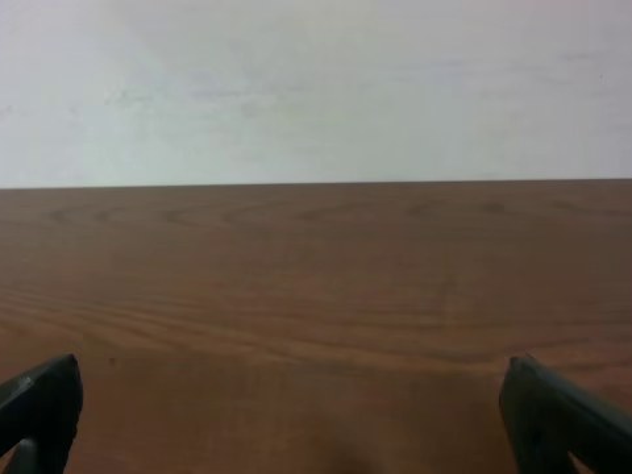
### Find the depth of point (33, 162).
0.703m

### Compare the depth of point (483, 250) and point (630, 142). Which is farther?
Point (630, 142)

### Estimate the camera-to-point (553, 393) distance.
0.081m

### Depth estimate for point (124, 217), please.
0.593m

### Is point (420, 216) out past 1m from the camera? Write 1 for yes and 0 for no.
0

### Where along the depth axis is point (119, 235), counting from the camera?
0.548m

